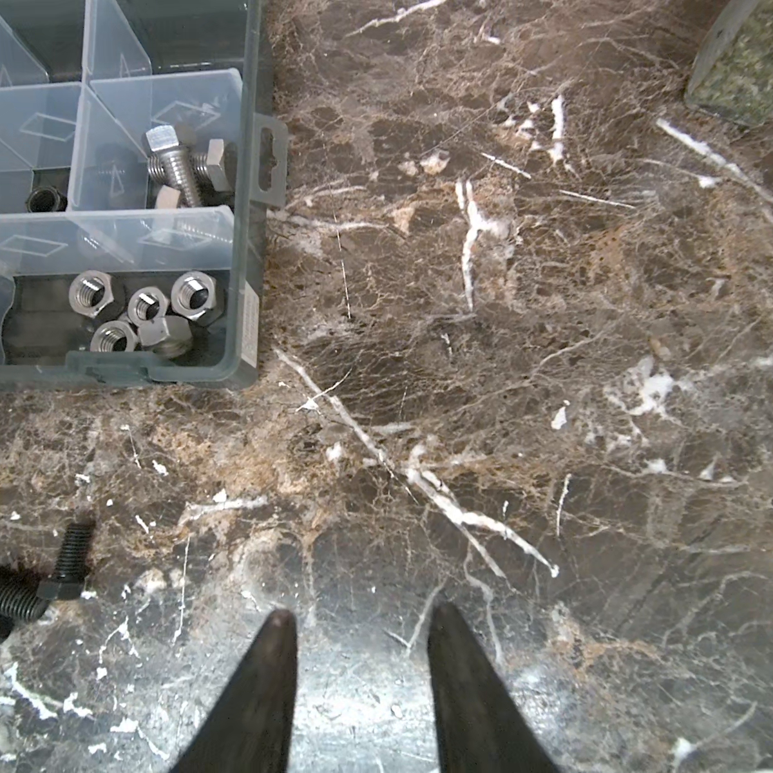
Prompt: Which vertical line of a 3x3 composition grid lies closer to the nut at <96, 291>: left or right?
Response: left

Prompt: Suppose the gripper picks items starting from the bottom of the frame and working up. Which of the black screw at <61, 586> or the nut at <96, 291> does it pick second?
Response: the nut

